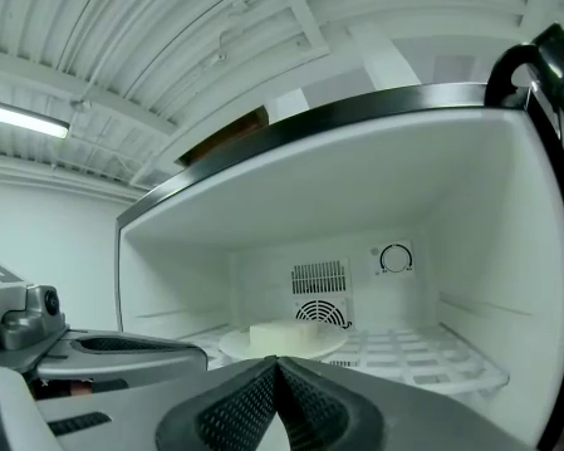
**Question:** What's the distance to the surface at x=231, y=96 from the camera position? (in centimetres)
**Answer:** About 237.8 cm

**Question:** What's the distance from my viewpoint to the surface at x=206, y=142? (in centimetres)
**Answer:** About 320.2 cm

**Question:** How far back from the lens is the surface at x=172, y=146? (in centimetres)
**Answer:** About 288.9 cm

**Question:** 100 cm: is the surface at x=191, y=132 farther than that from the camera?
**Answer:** Yes

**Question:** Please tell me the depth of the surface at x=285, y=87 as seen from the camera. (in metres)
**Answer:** About 2.324 m

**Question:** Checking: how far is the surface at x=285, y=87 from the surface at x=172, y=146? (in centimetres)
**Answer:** About 199.7 cm

